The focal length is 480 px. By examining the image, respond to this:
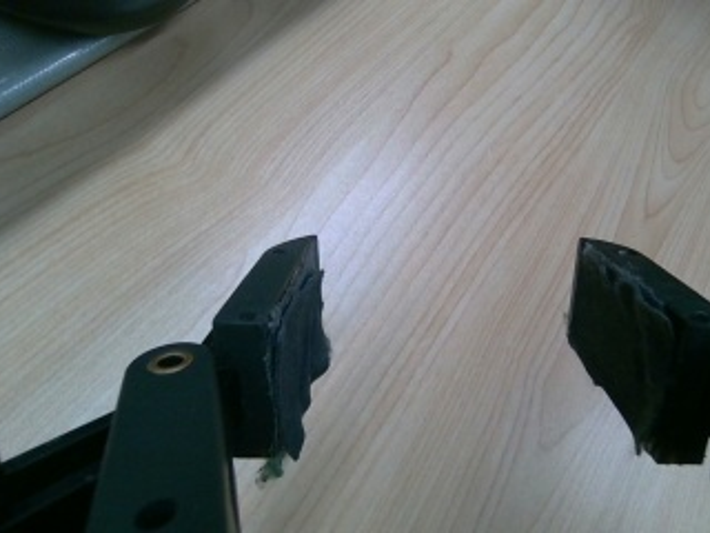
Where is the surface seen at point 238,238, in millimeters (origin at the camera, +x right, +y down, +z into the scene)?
(-44, -11, 188)

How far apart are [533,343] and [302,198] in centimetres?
11.0

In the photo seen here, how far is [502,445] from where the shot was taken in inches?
6.62

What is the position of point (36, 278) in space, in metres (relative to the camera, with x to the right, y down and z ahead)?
(-0.107, 0.004, 0.172)

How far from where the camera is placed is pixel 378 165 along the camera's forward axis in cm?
21.1

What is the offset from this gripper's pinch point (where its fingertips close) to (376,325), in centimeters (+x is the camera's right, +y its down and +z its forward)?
(-1.2, 2.0, 7.1)

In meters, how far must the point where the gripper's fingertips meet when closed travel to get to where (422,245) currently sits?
0.088

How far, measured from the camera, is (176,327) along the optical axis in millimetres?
171

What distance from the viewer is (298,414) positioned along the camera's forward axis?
0.284 ft

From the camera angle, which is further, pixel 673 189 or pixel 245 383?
pixel 673 189

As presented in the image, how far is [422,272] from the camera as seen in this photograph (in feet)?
0.631

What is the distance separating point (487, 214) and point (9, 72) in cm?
19.7

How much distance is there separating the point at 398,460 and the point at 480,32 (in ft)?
0.733

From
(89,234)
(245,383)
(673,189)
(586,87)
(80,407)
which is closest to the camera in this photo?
(245,383)

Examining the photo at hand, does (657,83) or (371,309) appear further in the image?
(657,83)

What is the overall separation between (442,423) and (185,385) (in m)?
0.121

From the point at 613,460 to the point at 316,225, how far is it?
0.475 ft

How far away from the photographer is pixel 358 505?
15.5 centimetres

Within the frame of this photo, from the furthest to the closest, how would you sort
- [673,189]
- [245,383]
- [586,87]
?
[586,87]
[673,189]
[245,383]

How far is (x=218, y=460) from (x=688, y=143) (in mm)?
290

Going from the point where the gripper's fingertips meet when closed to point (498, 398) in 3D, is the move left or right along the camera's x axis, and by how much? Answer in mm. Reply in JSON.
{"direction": "right", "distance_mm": 33}

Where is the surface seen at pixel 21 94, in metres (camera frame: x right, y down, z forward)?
(-0.127, -0.066, 0.195)

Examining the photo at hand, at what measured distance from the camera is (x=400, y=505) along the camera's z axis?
15.6 cm

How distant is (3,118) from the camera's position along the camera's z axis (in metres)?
0.196

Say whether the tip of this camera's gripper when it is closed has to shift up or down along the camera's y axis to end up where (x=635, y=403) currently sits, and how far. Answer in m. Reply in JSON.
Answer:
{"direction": "down", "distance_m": 0.021}

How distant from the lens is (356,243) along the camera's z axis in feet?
0.636

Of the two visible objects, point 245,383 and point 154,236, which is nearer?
point 245,383
